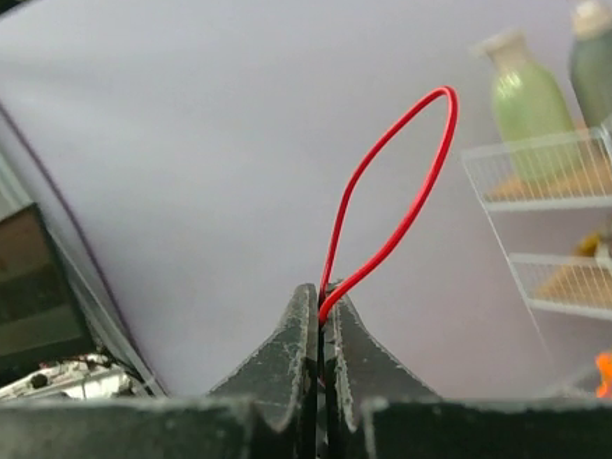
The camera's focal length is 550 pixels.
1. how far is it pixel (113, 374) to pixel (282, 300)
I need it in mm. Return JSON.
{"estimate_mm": 283}
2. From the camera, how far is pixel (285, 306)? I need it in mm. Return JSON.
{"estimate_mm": 895}
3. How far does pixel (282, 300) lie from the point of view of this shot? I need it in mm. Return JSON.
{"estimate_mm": 891}
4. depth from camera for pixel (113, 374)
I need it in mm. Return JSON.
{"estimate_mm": 850}
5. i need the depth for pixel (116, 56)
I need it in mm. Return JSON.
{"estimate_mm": 782}
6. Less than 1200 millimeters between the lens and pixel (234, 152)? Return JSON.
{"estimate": true}
